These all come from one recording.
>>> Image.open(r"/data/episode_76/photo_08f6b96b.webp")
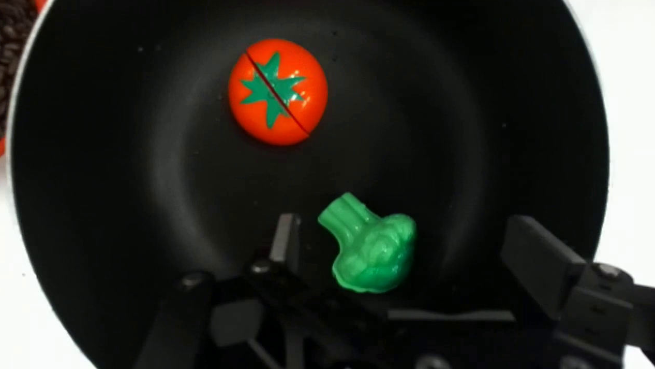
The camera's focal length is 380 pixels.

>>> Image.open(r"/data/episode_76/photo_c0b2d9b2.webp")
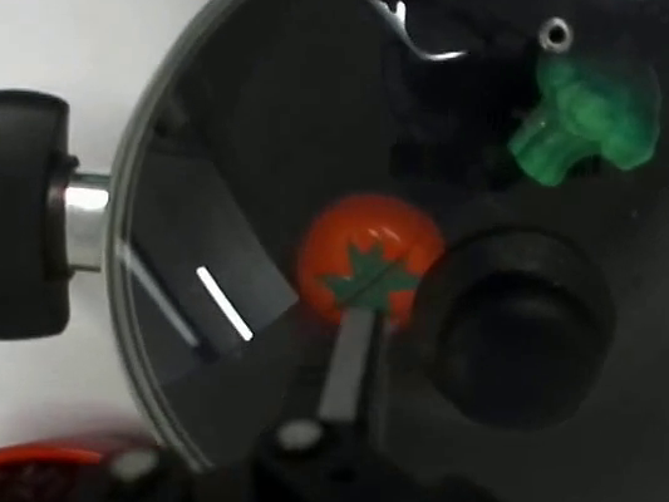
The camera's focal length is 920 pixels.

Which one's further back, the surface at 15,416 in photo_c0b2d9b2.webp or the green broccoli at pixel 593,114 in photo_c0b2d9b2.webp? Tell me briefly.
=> The surface at 15,416 in photo_c0b2d9b2.webp is further away.
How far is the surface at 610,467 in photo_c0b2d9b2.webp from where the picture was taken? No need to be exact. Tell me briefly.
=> That's 34 centimetres.
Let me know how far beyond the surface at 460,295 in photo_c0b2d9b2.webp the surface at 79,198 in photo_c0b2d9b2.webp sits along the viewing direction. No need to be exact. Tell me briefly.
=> Close to 6 centimetres.
